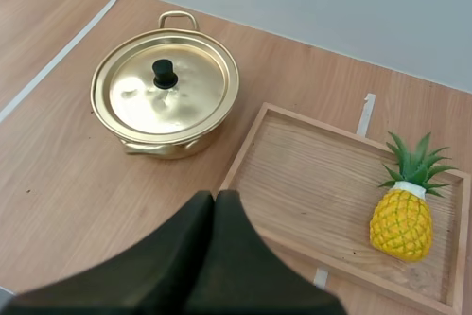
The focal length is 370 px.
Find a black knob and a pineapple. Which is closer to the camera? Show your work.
Black knob: pixel (166, 78), depth ≈ 40.8 cm
Pineapple: pixel (401, 222), depth ≈ 34.8 cm
Compare the depths: 34.8 < 40.8
Closer to the camera: pineapple
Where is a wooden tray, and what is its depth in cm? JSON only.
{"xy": [306, 177], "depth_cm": 43.4}
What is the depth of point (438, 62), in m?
0.509
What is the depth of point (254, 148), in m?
0.455
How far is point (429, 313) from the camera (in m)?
0.354
